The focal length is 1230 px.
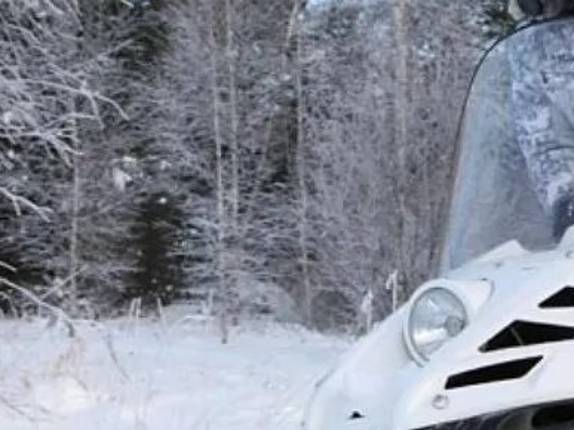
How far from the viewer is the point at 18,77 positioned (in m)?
8.54

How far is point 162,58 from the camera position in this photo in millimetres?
24401

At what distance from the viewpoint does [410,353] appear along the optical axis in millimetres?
2360

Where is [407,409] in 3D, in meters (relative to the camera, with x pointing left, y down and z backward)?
(-0.21, 0.35, -2.17)

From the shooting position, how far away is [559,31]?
2.87 meters

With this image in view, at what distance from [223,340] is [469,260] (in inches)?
616

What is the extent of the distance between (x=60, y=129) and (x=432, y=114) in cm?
923

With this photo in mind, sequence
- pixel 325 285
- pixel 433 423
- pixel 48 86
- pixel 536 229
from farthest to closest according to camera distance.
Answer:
1. pixel 325 285
2. pixel 48 86
3. pixel 536 229
4. pixel 433 423

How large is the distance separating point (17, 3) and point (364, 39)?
10.7m

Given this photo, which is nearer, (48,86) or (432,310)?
(432,310)

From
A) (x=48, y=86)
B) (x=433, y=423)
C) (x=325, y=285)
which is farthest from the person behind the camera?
(x=325, y=285)

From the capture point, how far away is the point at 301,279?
24.0 meters

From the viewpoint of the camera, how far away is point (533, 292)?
2.27 metres

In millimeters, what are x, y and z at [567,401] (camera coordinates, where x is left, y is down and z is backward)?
(-490, 325, -2113)

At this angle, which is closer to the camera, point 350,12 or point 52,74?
point 52,74

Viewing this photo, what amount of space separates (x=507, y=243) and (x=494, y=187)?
25cm

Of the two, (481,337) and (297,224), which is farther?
(297,224)

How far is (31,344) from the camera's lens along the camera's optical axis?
342 inches

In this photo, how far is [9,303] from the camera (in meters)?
8.69

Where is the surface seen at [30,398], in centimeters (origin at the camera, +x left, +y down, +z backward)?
(160, 115, -788)

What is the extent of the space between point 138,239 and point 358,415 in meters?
24.3

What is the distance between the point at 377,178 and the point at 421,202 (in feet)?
2.95

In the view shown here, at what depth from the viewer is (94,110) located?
8.31m
